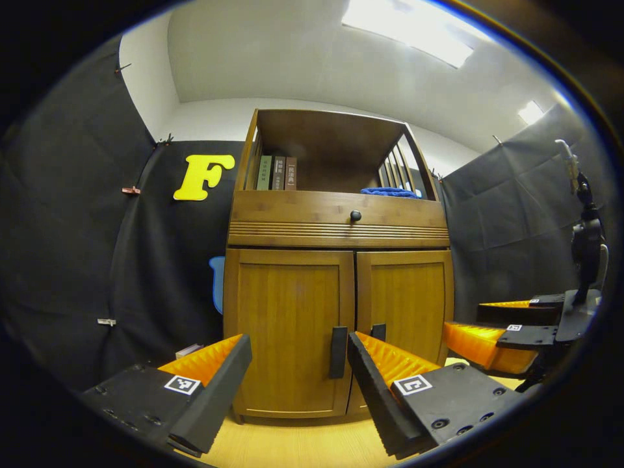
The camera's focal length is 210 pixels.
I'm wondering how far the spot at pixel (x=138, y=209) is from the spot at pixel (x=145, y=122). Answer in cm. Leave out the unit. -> 131.5
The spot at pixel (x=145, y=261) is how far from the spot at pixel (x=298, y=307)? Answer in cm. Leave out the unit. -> 75.3
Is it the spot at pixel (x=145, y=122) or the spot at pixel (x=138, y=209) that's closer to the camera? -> spot at pixel (x=138, y=209)
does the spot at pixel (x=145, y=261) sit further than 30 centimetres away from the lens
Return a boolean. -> True
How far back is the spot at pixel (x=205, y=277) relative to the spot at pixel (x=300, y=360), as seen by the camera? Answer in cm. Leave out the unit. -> 38.3
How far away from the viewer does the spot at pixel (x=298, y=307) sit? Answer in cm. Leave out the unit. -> 41.1
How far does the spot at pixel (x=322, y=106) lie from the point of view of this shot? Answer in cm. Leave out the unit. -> 195.1
